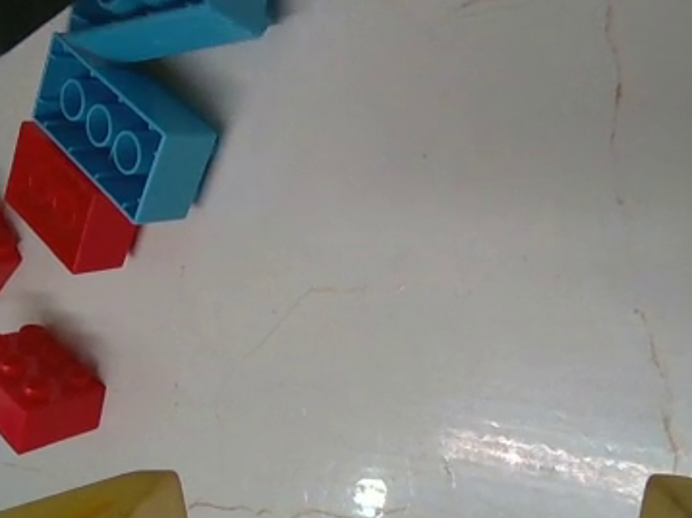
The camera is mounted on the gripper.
<question>Is the small blue brick @ 138,142 narrower than a width of 2 centimeters?</question>
<answer>No</answer>
<question>left or right: which way should the small blue brick @ 138,142 move to be centred horizontally in the shot?</question>
<answer>right</answer>
